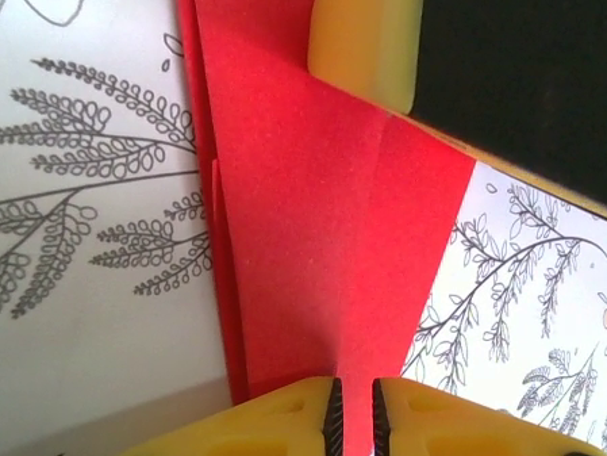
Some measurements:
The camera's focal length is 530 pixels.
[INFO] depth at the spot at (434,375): 5 in
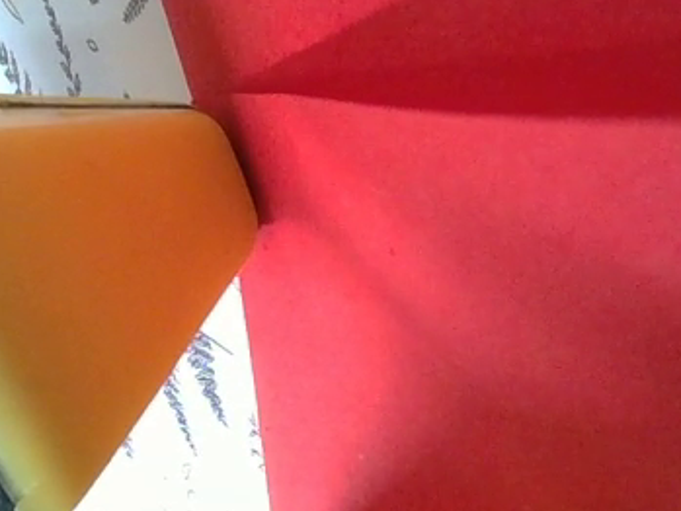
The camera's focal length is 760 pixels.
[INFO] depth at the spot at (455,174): 2 in
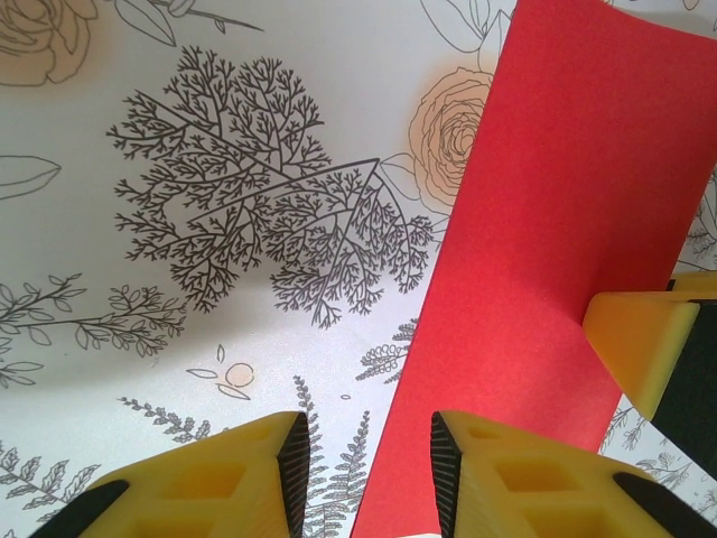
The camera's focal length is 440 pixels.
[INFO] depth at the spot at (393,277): 5 in
